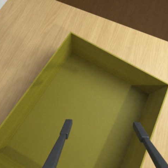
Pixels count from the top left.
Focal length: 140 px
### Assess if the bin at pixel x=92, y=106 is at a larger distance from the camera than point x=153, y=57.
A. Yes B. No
B.

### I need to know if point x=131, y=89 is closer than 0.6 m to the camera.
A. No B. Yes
B.

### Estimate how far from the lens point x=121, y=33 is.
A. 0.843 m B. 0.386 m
B.

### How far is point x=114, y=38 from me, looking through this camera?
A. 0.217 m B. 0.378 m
B.

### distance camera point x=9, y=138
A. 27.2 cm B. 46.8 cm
A.

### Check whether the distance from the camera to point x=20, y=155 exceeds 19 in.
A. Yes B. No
B.

